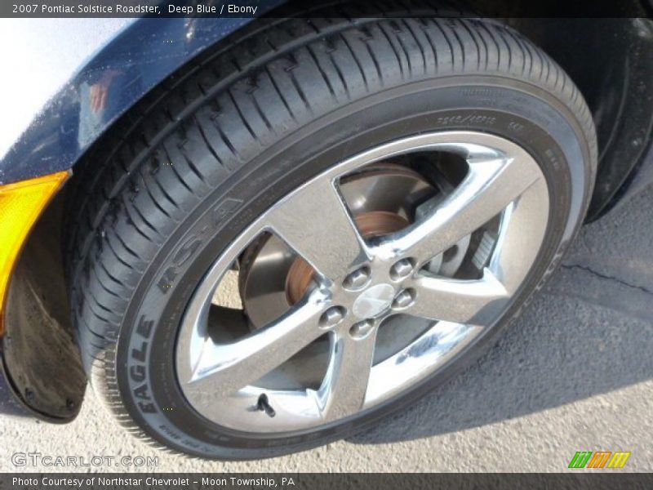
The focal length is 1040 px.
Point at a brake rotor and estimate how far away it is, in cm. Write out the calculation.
Location: (371, 216)
Edge pixels: (242, 301), (417, 172)
Size in pixels = sqrt((417 - 242)^2 + (301 - 172)^2) = 217 px
Physical size: about 27.6 cm
Distance = focal length * physical size / size in pixels = 1040 * 27.6 / 217 = 132.3 cm
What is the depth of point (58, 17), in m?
0.990
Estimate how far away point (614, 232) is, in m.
1.694
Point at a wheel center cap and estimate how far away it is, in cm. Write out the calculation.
Location: (373, 300)
Edge pixels: (353, 314), (393, 287)
Size in pixels = sqrt((393 - 353)^2 + (314 - 287)^2) = 48 px
Physical size: about 5.8 cm
Distance = focal length * physical size / size in pixels = 1040 * 5.8 / 48 = 125.7 cm
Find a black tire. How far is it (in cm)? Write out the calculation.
Location: (271, 153)
Edge pixels: (71, 305), (528, 43)
Size in pixels = sqrt((528 - 71)^2 + (305 - 43)^2) = 527 px
Physical size: about 56.0 cm
Distance = focal length * physical size / size in pixels = 1040 * 56.0 / 527 = 110.5 cm
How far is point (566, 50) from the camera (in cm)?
136.1
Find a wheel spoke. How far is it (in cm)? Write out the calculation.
Location: (464, 207)
Edge pixels: (387, 256), (532, 162)
Size in pixels = sqrt((532 - 387)^2 + (256 - 162)^2) = 173 px
Physical size: about 20.7 cm
Distance = focal length * physical size / size in pixels = 1040 * 20.7 / 173 = 124.4 cm
